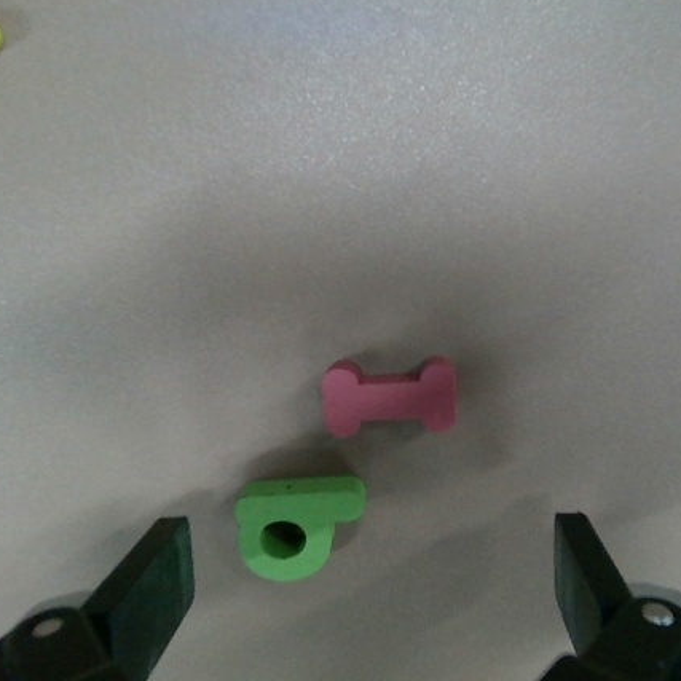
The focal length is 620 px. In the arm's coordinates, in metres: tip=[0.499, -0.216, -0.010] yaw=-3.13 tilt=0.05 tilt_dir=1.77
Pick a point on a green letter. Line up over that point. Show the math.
Green letter: at (297, 523)
Spot straight below the gripper: (373, 525)
Gap right in the image ≈ -0.018 m
Gap up in the image ≈ 0.005 m
Image right, in the arm's axes = (cos(yaw), sin(yaw)) = (cos(-3.13), sin(-3.13)) = (-1.000, -0.012)
Image up, in the arm's axes = (-sin(yaw), cos(yaw)) = (0.012, -1.000)
Move = gap right × image right + gap up × image up = -0.018 × (-1.000, -0.012) + 0.005 × (0.012, -1.000) = (0.018, -0.005) m
Target = tip + move = (0.499, -0.216) + (0.018, -0.005) = (0.517, -0.221) m
Distance to move = √(0.018² + (-0.005)²) = 0.019 m
Lined up before moving (within 0.02 m)? 0.019 < 0.02, so yes
